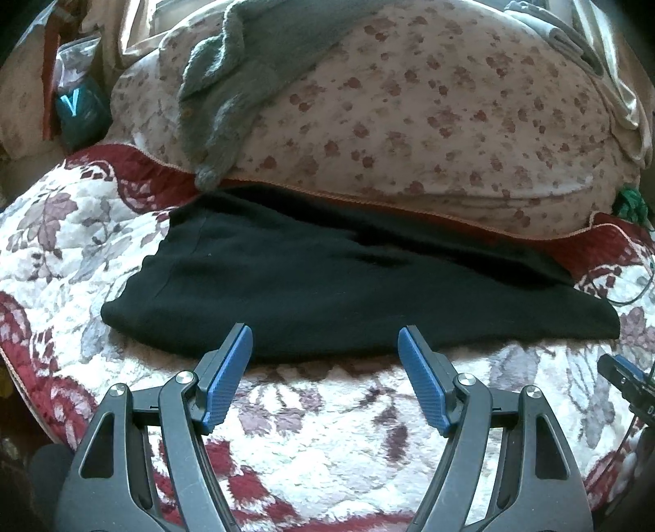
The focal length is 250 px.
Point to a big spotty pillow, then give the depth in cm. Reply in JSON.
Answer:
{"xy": [409, 115], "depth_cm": 37.3}

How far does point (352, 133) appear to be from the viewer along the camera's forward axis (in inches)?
15.36

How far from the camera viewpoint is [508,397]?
0.207 feet

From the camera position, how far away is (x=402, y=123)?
14.83 inches

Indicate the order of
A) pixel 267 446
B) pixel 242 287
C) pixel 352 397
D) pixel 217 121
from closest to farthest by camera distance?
1. pixel 267 446
2. pixel 352 397
3. pixel 242 287
4. pixel 217 121

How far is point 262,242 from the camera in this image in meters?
0.270

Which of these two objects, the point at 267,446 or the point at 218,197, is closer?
the point at 267,446

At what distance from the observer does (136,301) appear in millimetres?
175

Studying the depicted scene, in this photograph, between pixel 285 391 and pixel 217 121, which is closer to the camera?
pixel 285 391

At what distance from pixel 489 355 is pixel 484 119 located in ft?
1.442

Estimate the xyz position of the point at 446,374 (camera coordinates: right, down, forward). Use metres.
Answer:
(0.044, 0.038, 0.076)

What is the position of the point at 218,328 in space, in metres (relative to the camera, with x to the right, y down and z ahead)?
(-0.079, 0.046, 0.172)

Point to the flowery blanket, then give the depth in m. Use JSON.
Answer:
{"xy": [307, 409], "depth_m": 0.151}

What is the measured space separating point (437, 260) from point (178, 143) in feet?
1.769

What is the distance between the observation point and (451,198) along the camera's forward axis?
38.6 cm

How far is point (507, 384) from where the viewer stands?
0.151 meters

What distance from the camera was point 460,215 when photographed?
1.302 ft

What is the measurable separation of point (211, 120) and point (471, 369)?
544mm

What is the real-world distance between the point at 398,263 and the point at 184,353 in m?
0.214
